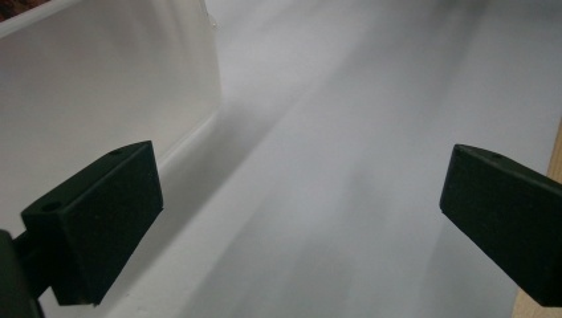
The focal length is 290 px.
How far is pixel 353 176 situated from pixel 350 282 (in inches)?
2.10

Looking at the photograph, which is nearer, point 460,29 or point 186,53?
point 186,53

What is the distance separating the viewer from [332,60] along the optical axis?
0.208 m

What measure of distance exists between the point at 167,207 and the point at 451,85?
191 millimetres

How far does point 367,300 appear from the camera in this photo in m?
0.117

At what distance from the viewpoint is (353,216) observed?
0.454ft

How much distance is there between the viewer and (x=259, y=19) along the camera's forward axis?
0.794ft

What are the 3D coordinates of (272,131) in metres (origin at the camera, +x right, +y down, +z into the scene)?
(-0.004, -0.016, 0.171)

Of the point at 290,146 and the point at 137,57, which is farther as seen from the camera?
the point at 290,146

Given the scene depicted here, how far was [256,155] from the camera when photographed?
161 mm

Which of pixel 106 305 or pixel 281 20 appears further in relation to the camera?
pixel 281 20

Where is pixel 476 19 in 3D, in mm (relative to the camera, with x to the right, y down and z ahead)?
(160, -114, 232)

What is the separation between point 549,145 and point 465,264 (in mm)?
94

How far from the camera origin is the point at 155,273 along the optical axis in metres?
0.126

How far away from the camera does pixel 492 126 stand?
0.550 feet

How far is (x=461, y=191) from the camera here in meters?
0.082

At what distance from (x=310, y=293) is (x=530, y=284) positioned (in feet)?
0.248

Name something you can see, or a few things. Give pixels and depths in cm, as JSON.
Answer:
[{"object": "bin wall", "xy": [100, 86], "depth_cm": 10.5}]
